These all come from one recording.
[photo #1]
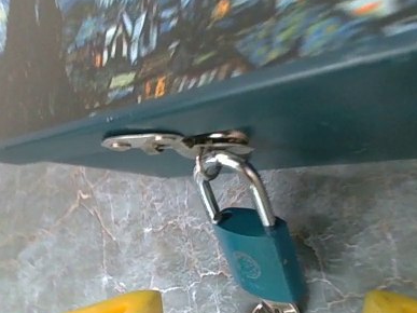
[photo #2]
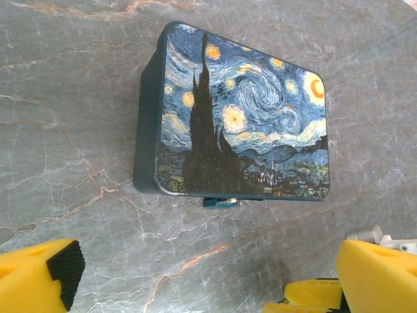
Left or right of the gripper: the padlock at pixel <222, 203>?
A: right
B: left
A
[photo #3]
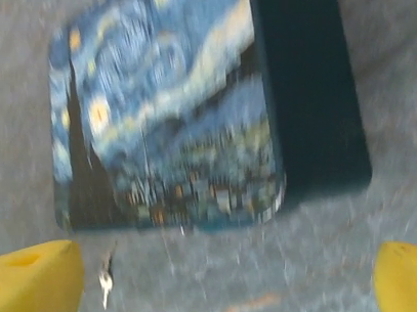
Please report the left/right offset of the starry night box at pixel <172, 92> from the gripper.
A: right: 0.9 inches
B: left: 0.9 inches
B
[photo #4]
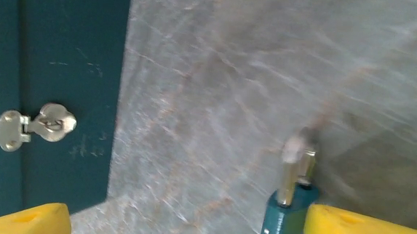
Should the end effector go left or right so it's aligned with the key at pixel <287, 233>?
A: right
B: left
A
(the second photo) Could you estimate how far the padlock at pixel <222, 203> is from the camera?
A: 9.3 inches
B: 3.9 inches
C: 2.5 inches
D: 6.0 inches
A
